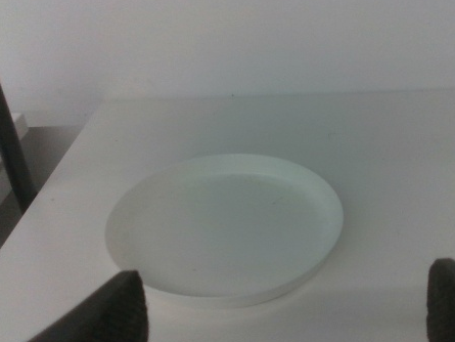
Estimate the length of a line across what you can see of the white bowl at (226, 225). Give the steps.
Real size ≈ 18.1 cm
Opposite edges: (114, 207), (335, 243)
Size in the image = sqrt((335 - 114)^2 + (243 - 207)^2) = 224 px
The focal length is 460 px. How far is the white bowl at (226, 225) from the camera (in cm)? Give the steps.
Distance from the camera = focal length * real size / size in the image = 460 * 18.1 / 224 = 37.2 cm
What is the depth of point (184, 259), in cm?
34.6
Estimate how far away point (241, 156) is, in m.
0.441
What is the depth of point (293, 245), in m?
0.355
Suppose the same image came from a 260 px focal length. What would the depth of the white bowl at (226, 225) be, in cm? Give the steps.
Distance from the camera = focal length * real size / size in the image = 260 * 18.1 / 224 = 21.0 cm
